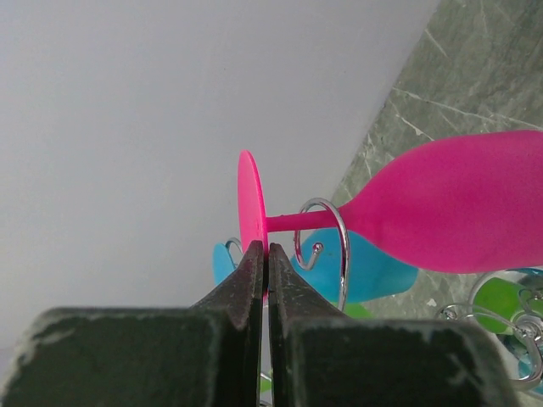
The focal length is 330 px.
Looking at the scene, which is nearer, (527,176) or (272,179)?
(527,176)

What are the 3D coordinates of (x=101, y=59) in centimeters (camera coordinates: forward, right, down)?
(36.5, -18.8, -16.2)

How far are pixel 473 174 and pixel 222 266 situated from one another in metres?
0.18

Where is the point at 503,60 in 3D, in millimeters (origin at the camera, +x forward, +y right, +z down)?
(400, 284, -177)

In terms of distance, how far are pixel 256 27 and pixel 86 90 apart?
21.5 cm

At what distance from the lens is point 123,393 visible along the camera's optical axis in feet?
0.10

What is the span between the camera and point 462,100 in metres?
0.44

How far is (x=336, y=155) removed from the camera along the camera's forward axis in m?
0.60

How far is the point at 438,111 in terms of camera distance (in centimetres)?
47.3

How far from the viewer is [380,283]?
28.8 centimetres

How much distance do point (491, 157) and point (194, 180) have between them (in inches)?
16.62

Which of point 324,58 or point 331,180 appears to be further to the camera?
point 331,180

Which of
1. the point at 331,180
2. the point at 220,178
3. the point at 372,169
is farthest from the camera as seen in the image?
the point at 331,180

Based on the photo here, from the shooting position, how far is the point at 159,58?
0.39 meters

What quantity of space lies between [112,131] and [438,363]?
458 millimetres

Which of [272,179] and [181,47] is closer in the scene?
[181,47]

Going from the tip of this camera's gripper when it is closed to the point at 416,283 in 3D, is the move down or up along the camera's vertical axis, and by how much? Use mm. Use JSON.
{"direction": "down", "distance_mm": 98}

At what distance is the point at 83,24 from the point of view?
339 mm

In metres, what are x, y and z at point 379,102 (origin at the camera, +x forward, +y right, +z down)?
(0.557, 0.184, -0.174)

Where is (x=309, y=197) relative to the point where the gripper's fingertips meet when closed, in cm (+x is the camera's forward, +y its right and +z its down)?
(49.5, 7.3, -3.4)

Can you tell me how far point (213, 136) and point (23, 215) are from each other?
27.8cm

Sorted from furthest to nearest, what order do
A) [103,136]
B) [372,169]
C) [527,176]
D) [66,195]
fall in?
[372,169] > [66,195] > [103,136] > [527,176]

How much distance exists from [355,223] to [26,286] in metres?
0.56

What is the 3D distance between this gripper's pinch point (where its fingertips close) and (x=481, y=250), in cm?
10.3

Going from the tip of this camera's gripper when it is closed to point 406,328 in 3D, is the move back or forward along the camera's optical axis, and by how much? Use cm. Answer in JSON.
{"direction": "back", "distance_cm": 11.7}

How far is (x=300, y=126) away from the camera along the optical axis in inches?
20.84

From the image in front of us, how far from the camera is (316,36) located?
17.48 inches
